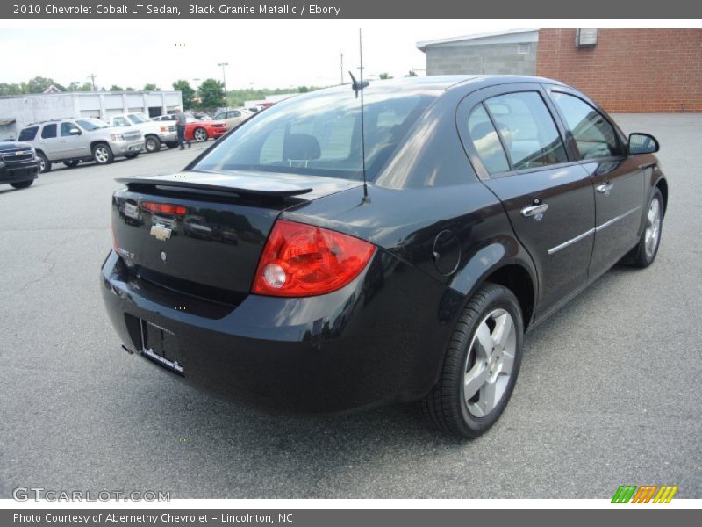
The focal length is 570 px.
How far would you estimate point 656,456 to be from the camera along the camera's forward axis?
2.52m

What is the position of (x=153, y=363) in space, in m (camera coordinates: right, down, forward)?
(-0.91, 0.46, 2.63)

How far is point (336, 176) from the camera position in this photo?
8.42ft

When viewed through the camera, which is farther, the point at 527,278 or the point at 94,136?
the point at 94,136

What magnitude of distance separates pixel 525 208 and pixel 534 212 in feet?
0.32

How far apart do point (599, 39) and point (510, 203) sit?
22.6m

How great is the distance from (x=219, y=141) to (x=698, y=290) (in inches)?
151

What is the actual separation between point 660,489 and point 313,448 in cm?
150

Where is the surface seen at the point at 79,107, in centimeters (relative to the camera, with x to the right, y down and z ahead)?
(-1981, -1136, 4166)

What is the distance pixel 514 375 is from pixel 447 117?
4.42 ft

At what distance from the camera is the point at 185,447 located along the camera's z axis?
2.75m

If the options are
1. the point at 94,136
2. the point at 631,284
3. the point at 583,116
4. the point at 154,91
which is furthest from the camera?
the point at 154,91

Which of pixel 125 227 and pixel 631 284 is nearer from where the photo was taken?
pixel 125 227

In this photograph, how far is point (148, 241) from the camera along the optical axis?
2639mm

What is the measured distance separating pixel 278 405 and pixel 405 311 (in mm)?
615

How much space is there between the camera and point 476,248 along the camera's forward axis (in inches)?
100

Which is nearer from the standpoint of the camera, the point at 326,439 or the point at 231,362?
the point at 231,362

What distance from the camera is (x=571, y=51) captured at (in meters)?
22.5

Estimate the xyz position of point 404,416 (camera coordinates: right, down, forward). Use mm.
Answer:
(274, 790, 2945)

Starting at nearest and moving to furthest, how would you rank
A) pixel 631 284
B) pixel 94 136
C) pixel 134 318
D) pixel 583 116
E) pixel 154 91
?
pixel 134 318, pixel 583 116, pixel 631 284, pixel 94 136, pixel 154 91

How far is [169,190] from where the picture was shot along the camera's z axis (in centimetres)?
255

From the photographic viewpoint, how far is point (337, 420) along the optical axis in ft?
9.66

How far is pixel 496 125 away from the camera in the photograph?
306cm
